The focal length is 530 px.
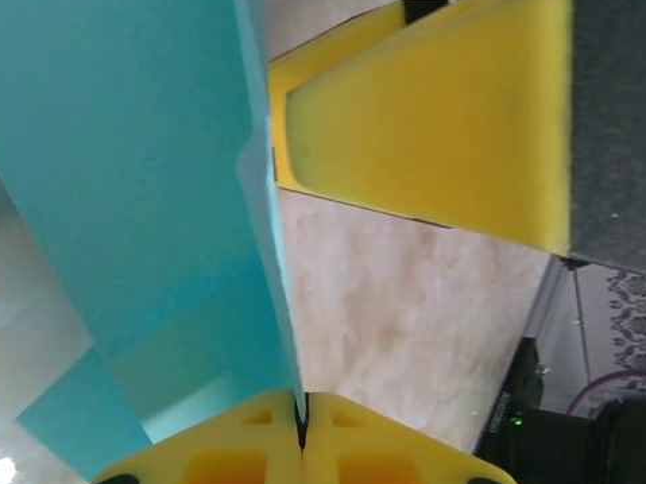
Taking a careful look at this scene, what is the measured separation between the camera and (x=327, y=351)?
24.3cm

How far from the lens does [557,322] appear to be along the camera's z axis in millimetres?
604

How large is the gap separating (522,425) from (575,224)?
395 mm

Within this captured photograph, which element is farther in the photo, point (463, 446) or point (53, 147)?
point (463, 446)

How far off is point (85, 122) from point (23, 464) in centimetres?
9.7

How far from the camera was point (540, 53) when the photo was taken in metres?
0.064

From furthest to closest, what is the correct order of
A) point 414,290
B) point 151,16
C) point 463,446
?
point 463,446 > point 414,290 > point 151,16

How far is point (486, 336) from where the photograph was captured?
41.8 centimetres

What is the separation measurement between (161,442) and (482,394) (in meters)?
0.377

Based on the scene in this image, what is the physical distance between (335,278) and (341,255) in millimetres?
12

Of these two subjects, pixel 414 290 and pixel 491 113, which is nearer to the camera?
pixel 491 113

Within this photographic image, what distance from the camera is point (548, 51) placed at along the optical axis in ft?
0.211

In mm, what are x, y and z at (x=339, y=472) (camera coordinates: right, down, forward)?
(2, 30, 69)

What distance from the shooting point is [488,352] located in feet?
1.391

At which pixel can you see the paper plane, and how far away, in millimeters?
(105, 128), 89 millimeters

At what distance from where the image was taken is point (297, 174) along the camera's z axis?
0.081 metres

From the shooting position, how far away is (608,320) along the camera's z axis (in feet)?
2.280

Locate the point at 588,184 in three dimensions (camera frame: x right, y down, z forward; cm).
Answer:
(3.5, -0.8, 7.1)
